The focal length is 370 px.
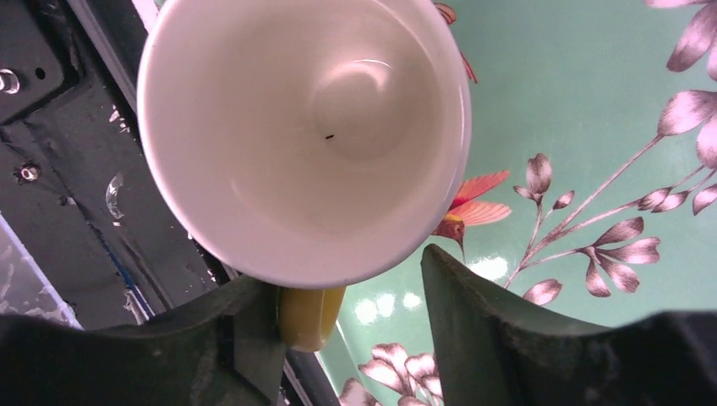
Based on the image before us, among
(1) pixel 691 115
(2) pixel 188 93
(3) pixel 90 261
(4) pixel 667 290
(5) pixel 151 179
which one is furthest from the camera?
(3) pixel 90 261

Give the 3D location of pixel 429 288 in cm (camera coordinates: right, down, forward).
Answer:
(2.5, 3.0, 13.5)

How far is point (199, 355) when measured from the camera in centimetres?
6.0

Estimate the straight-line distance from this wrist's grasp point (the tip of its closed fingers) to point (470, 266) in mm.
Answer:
77

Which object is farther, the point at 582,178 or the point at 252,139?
the point at 582,178

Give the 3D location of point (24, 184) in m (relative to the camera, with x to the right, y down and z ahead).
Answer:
(-0.214, -0.014, 0.229)

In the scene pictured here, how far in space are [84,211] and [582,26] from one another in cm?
29.2

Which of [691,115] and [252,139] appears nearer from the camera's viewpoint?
[252,139]

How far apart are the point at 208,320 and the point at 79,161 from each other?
0.687 feet

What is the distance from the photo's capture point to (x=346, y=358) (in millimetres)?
230

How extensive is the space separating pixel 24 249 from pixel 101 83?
0.448ft

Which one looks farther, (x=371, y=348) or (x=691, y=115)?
(x=371, y=348)

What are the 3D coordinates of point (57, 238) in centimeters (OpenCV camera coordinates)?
(-20.2, 2.1, 23.9)

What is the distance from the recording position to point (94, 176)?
0.222 metres

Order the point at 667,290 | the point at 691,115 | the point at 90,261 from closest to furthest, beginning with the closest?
the point at 691,115 → the point at 667,290 → the point at 90,261

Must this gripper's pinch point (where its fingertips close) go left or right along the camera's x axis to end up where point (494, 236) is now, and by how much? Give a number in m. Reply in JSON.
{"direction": "right", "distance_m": 0.069}

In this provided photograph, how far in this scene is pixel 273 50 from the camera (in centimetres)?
10.3

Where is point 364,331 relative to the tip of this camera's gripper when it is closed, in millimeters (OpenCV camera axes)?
(3, 57, 72)

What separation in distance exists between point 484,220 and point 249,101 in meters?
0.131

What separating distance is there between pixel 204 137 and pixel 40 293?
260mm

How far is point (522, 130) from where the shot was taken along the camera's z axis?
172 mm

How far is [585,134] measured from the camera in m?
0.168

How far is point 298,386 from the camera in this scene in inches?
9.60

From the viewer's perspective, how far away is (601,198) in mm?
175

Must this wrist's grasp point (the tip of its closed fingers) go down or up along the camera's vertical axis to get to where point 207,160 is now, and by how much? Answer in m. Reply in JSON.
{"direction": "up", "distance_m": 0.031}

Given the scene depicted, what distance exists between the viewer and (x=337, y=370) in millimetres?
233

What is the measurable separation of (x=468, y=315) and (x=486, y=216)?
0.111 metres
